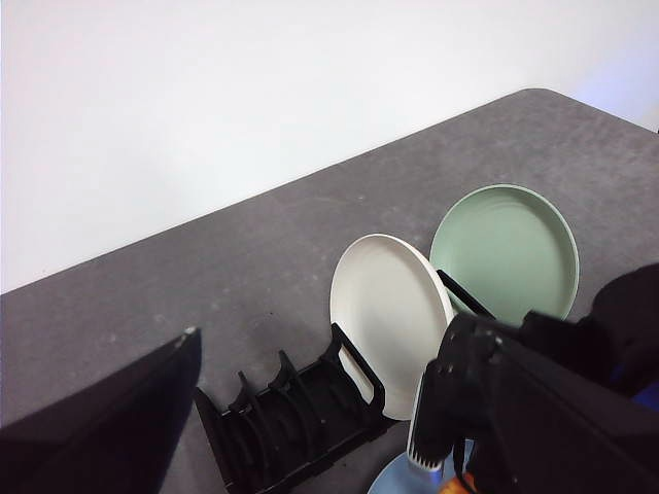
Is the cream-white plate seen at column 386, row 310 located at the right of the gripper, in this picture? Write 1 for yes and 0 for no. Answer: 1
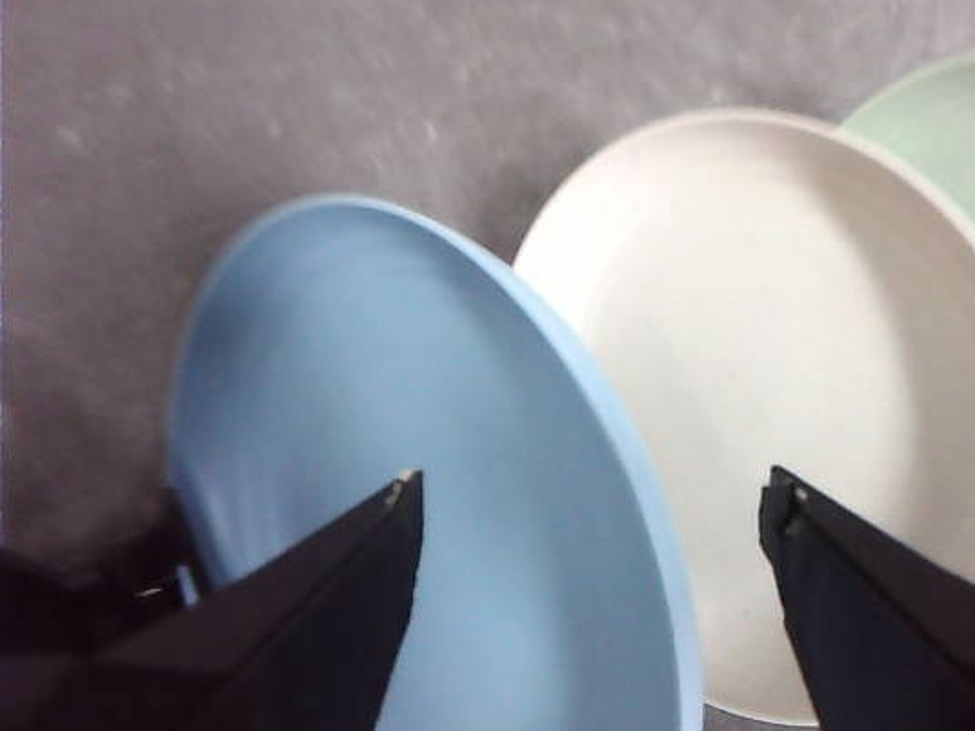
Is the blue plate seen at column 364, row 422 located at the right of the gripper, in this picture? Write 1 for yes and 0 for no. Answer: 0
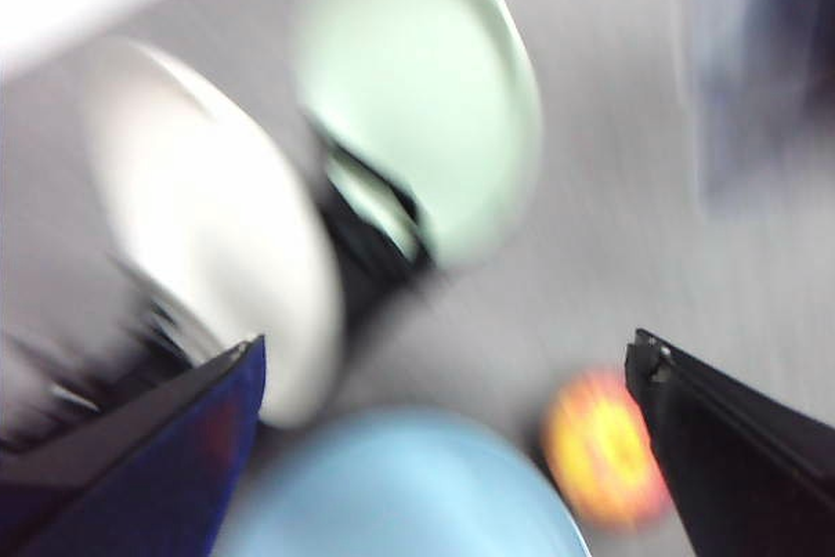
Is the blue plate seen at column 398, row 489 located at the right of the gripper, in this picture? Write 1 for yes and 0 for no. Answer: 0
